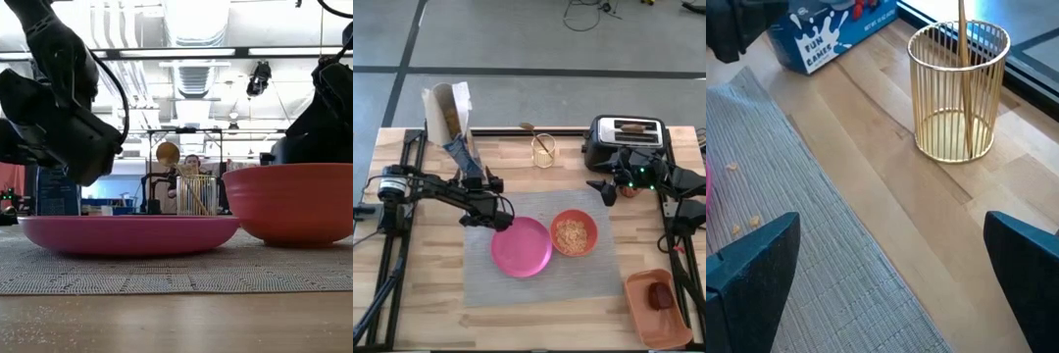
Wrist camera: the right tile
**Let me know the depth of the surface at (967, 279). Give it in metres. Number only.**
0.238

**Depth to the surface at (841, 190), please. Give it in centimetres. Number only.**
30.6

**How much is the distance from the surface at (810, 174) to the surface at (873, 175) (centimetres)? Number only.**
6.4

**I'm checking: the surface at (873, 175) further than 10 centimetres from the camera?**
yes

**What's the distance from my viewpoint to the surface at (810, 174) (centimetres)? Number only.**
32.4

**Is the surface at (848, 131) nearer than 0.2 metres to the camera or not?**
no

